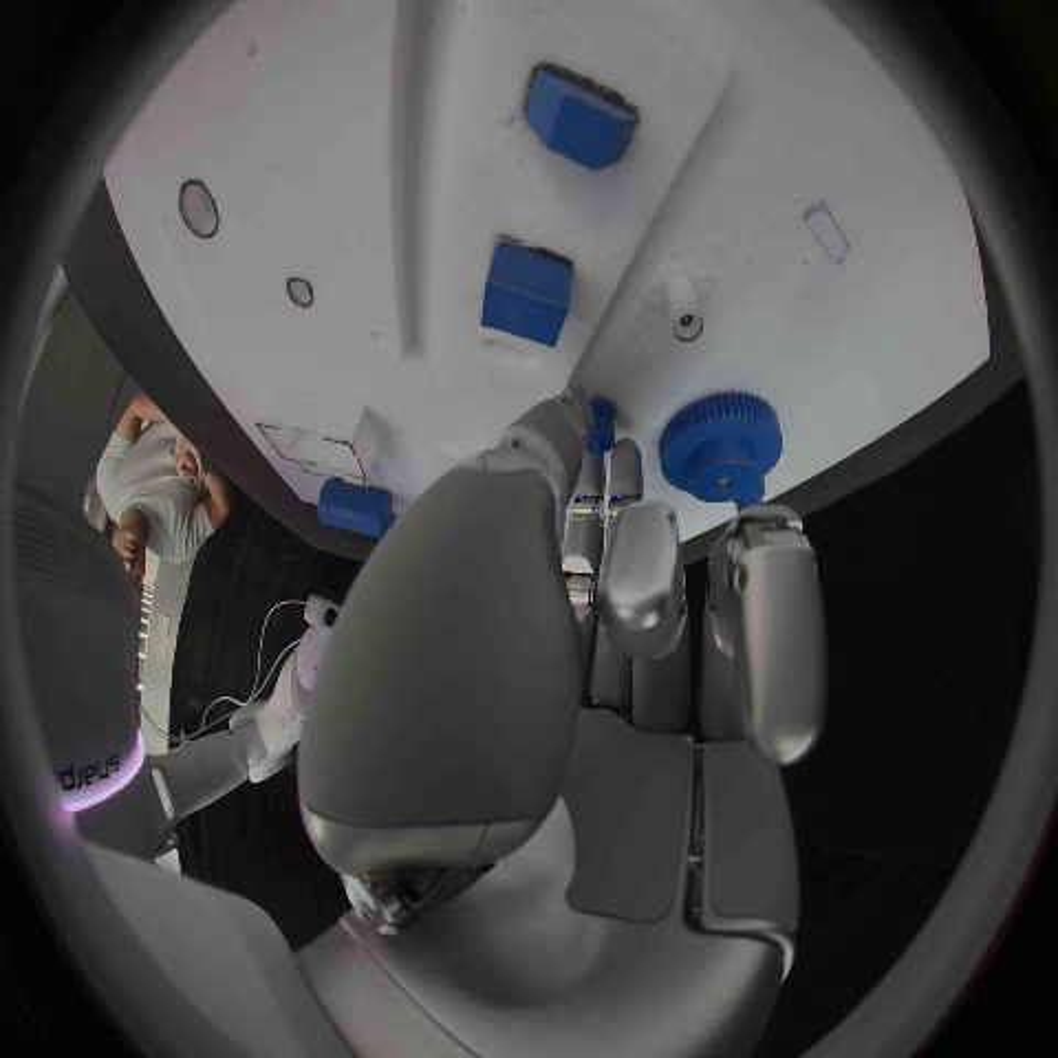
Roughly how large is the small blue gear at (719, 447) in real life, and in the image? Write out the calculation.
Real span ≈ 4.6 cm
Edges: (699, 496), (743, 393)
Apparent span = sqrt((743 - 699)^2 + (496 - 393)^2) = 112 px
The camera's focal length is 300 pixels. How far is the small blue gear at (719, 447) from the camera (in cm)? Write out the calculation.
Depth = focal length * real span / apparent span = 300 * 4.6 / 112 = 12.3 cm
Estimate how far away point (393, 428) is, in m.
0.16
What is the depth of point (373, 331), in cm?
9.5
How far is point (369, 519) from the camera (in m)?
0.22
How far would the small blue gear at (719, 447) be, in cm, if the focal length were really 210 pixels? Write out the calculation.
Depth = focal length * real span / apparent span = 210 * 4.6 / 112 = 8.6 cm
